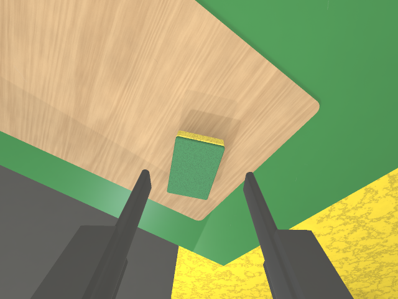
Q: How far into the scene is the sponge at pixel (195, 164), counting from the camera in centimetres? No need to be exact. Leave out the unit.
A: 25
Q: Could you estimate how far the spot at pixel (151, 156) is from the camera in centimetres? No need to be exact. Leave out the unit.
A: 28
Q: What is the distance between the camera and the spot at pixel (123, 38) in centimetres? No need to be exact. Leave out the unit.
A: 20
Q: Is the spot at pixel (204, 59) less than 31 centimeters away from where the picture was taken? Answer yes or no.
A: Yes.
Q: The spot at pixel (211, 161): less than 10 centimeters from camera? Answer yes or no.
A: No.
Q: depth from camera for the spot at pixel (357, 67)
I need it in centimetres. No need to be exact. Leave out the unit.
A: 20
